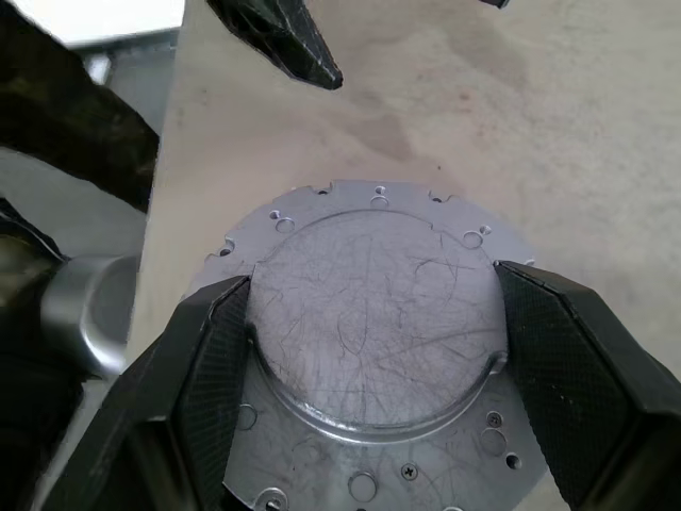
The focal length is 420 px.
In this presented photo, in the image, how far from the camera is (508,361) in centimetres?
9.1

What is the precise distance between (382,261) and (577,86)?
0.480 feet

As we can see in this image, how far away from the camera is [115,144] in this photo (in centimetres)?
58.8

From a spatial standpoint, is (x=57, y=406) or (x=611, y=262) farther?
(x=57, y=406)

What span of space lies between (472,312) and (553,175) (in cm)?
9.6

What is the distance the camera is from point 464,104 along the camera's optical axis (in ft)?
0.612

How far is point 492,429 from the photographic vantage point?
8.4 cm

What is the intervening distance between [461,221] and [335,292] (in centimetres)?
4.1

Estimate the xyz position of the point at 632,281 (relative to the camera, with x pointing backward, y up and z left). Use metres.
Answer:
(-0.134, -0.008, -0.097)

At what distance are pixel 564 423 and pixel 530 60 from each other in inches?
7.22

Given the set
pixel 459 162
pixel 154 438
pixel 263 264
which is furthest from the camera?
pixel 459 162

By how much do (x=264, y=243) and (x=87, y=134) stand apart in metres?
0.561

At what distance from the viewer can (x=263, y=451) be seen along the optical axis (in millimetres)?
82

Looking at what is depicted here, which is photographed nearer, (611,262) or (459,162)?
(611,262)

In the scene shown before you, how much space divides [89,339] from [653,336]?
1.007 ft

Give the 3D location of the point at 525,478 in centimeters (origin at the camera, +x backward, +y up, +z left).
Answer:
(-8.0, -4.3, -3.7)

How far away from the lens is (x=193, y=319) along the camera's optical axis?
76 mm

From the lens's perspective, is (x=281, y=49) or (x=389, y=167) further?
(x=389, y=167)

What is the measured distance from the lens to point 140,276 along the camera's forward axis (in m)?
0.163

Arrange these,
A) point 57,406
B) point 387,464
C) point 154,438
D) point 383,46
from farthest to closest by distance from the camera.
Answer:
point 57,406 > point 383,46 > point 387,464 > point 154,438

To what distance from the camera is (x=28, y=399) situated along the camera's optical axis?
26.0cm

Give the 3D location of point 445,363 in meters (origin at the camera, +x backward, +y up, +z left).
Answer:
(-0.088, -0.022, -0.023)

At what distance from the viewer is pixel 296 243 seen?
0.354ft
